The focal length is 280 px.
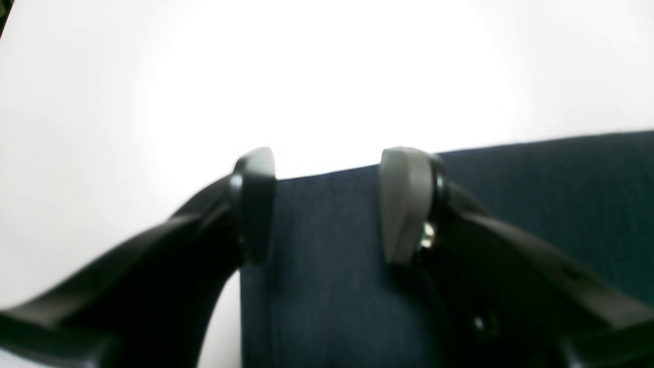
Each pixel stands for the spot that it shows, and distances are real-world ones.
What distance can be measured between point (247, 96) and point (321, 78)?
0.046 m

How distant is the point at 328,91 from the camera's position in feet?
0.517

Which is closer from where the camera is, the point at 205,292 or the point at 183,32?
the point at 205,292

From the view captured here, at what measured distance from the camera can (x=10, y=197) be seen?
18.5 cm

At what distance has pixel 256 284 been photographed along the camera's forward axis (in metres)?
0.139

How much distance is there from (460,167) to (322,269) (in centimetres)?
8.3

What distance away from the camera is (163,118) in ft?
0.572

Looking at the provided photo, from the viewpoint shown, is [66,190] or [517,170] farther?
[66,190]

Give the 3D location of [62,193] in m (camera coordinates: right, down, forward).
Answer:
(-0.176, 0.004, 0.178)

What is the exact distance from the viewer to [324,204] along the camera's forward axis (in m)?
0.142

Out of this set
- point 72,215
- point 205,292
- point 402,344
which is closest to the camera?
point 205,292

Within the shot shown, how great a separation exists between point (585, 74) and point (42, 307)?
0.686 ft

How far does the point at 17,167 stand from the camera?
0.189 m

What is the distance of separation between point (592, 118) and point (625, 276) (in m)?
0.072

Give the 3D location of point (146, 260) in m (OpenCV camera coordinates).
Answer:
(-0.038, 0.015, 0.057)

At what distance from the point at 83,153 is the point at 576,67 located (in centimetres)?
29.1

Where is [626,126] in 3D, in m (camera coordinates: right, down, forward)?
(0.138, -0.028, 0.128)

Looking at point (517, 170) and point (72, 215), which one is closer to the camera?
point (517, 170)

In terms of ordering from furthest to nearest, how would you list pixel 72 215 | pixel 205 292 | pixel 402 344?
pixel 72 215 → pixel 402 344 → pixel 205 292

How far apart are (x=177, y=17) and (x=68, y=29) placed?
9.6cm

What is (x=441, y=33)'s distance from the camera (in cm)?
15.2

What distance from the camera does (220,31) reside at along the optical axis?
17.8 cm

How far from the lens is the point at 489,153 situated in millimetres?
134
